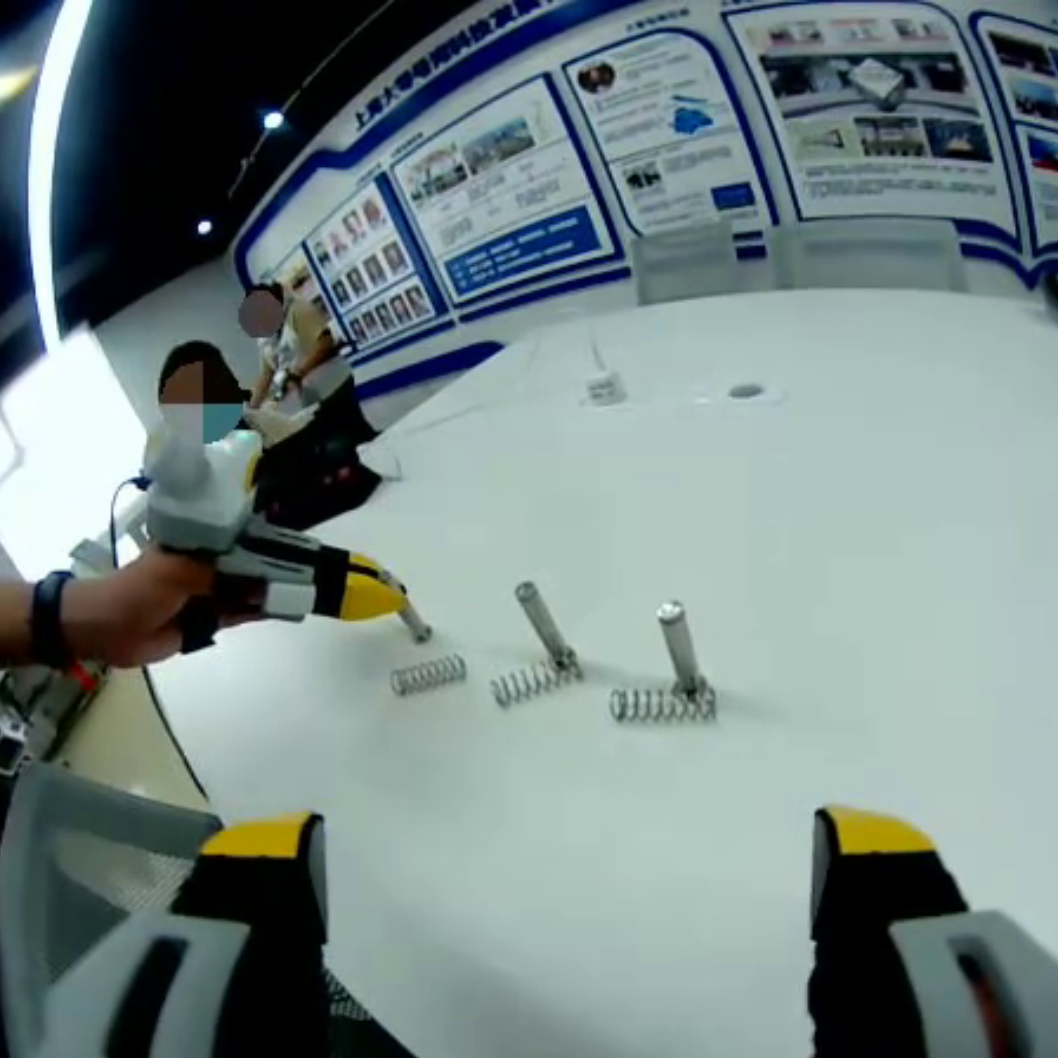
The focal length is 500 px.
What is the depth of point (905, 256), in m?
0.645
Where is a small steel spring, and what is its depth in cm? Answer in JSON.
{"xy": [539, 678], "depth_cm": 28.1}
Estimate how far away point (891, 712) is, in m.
0.188
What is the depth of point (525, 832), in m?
0.210
